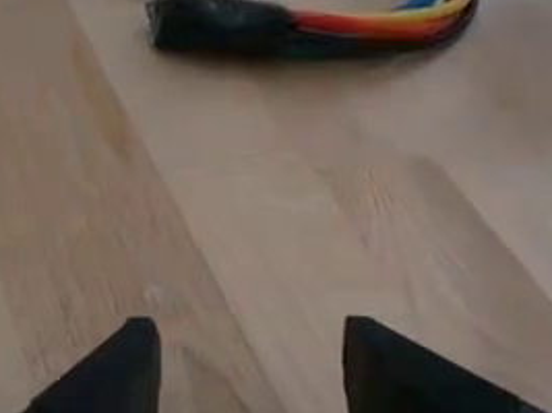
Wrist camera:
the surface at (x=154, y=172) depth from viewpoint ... 15.6 centimeters
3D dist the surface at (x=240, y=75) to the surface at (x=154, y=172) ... 5.2 centimeters
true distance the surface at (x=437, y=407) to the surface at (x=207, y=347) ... 6.1 centimeters
